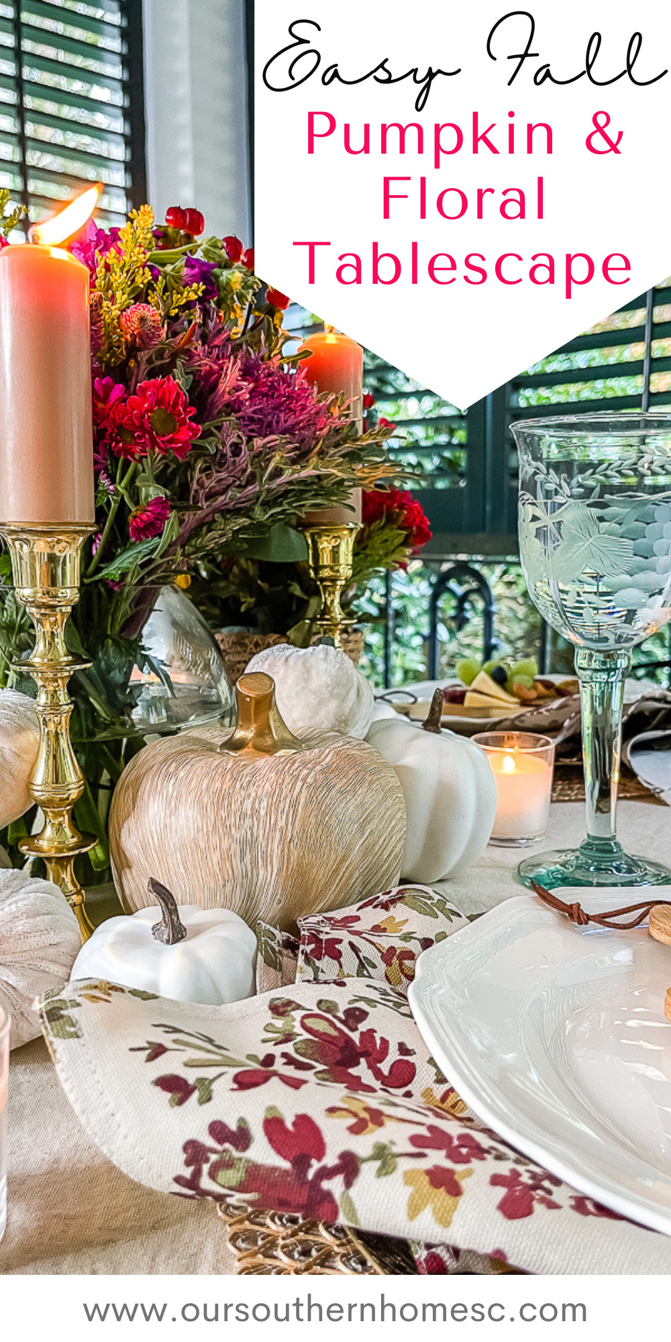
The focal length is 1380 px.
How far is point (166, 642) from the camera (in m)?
0.799
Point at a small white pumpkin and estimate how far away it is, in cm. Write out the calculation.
Pixel: (437, 796)
Edges: (437, 691), (459, 873)
Size in the image = sqrt((459 - 437)^2 + (873 - 691)^2) = 183 px
Actual size: about 10.7 cm
Distance = focal length * actual size / size in the image = 1380 * 10.7 / 183 = 80.7 cm
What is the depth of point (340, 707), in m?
0.790
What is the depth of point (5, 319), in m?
0.667
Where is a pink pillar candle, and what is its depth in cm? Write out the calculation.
Pixel: (338, 381)
Edges: (334, 331), (341, 522)
Size in the image = sqrt((341 - 334)^2 + (522 - 331)^2) = 191 px
Actual size: about 13.2 cm
Distance = focal length * actual size / size in the image = 1380 * 13.2 / 191 = 95.4 cm
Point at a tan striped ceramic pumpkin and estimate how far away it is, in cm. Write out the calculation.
Pixel: (257, 817)
Edges: (110, 817), (402, 820)
Size in the image = sqrt((402 - 110)^2 + (820 - 817)^2) = 292 px
Actual size: about 14.7 cm
Distance = focal length * actual size / size in the image = 1380 * 14.7 / 292 = 69.5 cm
